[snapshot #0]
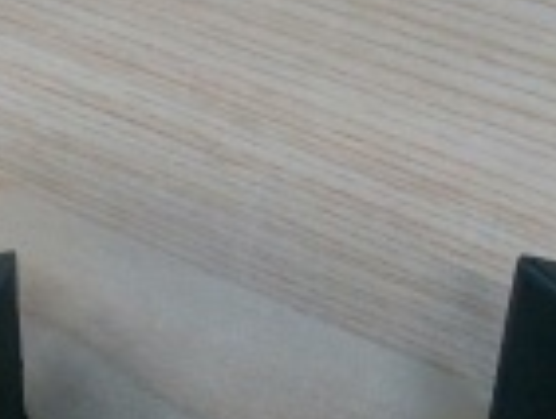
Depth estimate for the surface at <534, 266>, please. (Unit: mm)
The camera is 89 millimetres from the surface at <534, 266>.
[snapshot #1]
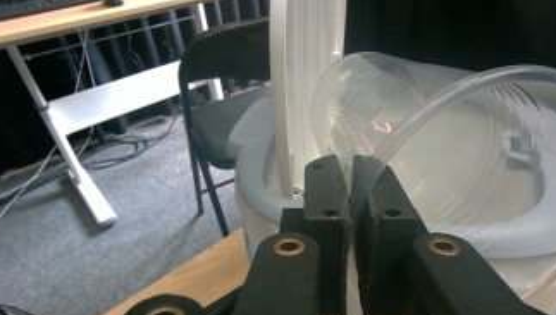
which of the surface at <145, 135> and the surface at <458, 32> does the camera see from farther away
The surface at <145, 135> is further away.
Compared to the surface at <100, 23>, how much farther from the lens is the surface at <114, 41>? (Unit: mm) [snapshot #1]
Something like 613 millimetres.
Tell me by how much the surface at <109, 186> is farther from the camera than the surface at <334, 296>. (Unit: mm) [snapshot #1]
The surface at <109, 186> is farther by 1637 millimetres.
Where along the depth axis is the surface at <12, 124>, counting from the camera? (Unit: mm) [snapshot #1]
Estimated at 1756 millimetres.
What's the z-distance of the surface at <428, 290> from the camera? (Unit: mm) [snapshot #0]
119 millimetres, roughly.
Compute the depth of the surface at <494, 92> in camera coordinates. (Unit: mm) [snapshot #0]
140 millimetres or so.
